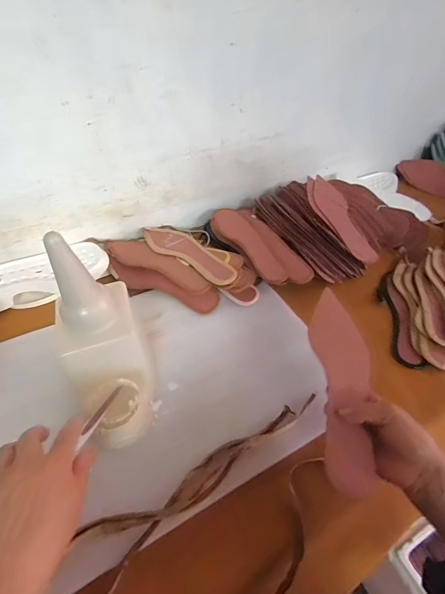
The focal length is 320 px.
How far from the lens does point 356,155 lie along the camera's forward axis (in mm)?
938

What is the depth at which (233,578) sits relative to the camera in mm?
354

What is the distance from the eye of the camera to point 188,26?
514 millimetres

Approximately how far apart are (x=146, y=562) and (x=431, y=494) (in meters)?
0.294

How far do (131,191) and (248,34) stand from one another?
374 millimetres

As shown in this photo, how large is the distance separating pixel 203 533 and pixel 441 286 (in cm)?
57.0

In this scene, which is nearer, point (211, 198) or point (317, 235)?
point (317, 235)

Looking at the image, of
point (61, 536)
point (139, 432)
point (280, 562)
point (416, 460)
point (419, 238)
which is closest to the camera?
point (61, 536)

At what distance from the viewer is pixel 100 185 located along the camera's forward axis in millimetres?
617

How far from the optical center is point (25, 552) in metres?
0.255

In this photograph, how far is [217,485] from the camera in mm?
382

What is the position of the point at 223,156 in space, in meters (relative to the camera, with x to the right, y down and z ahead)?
(0.003, -0.319, 0.700)

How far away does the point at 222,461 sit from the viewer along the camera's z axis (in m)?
0.402

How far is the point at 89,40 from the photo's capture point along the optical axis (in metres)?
0.466

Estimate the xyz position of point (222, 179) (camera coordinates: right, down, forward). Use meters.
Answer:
(0.001, -0.280, 0.733)

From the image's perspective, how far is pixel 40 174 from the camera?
1.836ft

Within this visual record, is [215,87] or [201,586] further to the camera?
[215,87]

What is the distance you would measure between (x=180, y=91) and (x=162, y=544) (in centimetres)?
68.1

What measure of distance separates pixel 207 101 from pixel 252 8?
0.175m

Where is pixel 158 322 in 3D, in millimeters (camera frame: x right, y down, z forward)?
(-112, 43, 567)

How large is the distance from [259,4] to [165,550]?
0.840m

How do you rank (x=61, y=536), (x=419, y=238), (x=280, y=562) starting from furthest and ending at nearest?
1. (x=419, y=238)
2. (x=280, y=562)
3. (x=61, y=536)

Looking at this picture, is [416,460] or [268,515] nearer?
[416,460]
